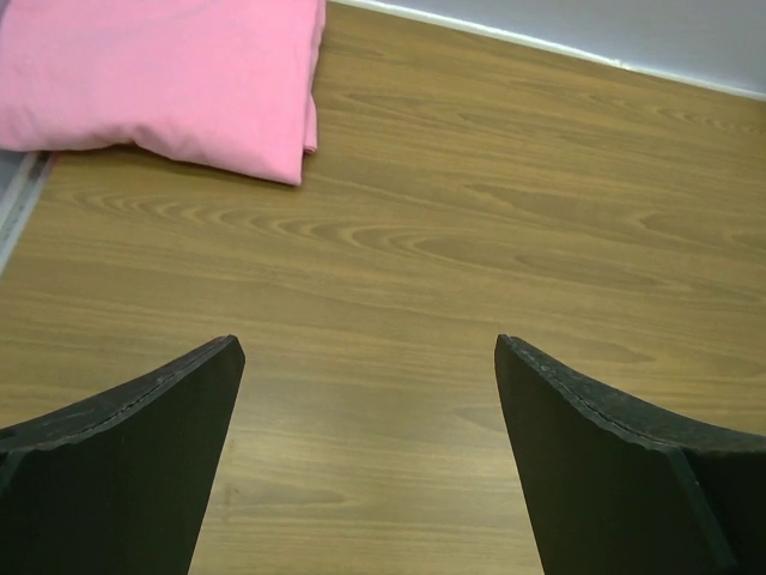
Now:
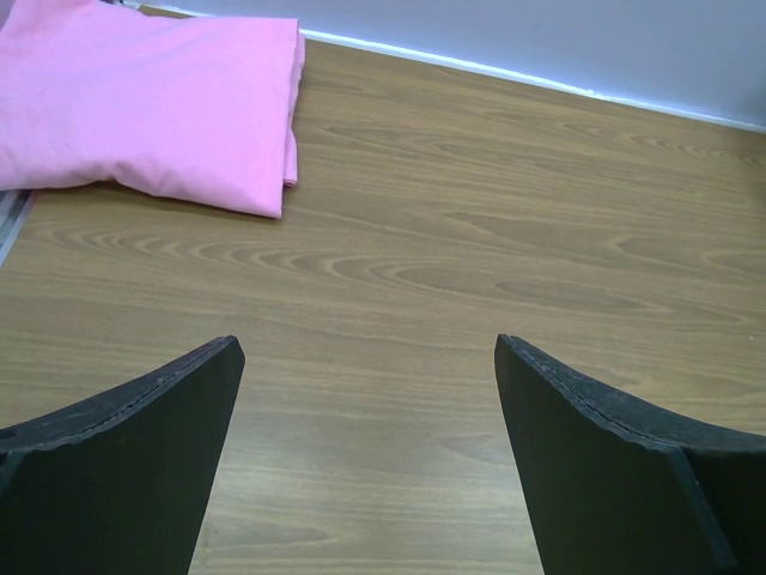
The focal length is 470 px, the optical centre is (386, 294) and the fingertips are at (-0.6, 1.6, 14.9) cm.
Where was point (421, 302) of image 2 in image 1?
[440, 273]
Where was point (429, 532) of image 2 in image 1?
[443, 498]
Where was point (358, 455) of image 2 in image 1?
[375, 422]
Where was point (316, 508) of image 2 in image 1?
[333, 472]
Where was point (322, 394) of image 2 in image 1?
[340, 362]
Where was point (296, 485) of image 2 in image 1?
[314, 449]
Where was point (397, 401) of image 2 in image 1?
[414, 371]
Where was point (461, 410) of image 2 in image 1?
[477, 381]
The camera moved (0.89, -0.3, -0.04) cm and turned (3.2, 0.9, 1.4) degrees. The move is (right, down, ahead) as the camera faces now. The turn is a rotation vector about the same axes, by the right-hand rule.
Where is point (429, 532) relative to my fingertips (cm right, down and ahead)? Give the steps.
Match in image 1: (443, 498)
Lens distortion: small
Corrected for the turn = (443, 498) rotated by (-3.2, -0.9, -1.4) degrees = (442, 528)
Disparity in x = 442 - 429 = 13 px
Pixels from centre = 442 - 386 = 56 px
Depth = (focal length * move right - pixels from centre * move ahead) / disparity = (470 * 0.89 - 56 * (-0.04)) / 13 = (418.3 - (-2.24)) / 13 = 420.54 / 13 = 32.3 cm
Right of the camera ~ 3.0 cm
Down from the camera ~ 16.5 cm
From the fingertips = (right, down, depth) - fingertips = (3.0, 16.5, 32.3) - (-0.6, 1.6, 14.9) = (3.6, 14.9, 17.4) cm
Between the fingers? no
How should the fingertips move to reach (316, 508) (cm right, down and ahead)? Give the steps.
Match in image 1: (333, 472)
Lens distortion: small
Corrected for the turn = (333, 472) rotated by (-3.2, -0.9, -1.4) degrees = (329, 504)
Disparity in x = 329 - 316 = 13 px
Pixels from centre = 329 - 386 = -57 px
Depth = (focal length * move right - pixels from centre * move ahead) / disparity = (470 * 0.89 - (-57) * (-0.04)) / 13 = (418.3 - 2.28) / 13 = 416.02 / 13 = 32.0 cm
Right of the camera = (x - centre x) * depth / focal length = (316 - 386) * 32.0 / 470 = -4.8 cm
Down from the camera = (y - centre y) * depth / focal length = (508 - 294) * 32.0 / 470 = 14.6 cm
From the fingertips = (right, down, depth) - fingertips = (-4.8, 14.6, 32.0) - (-0.6, 1.6, 14.9) = (-4.2, 13.0, 17.1) cm
Between the fingers? no
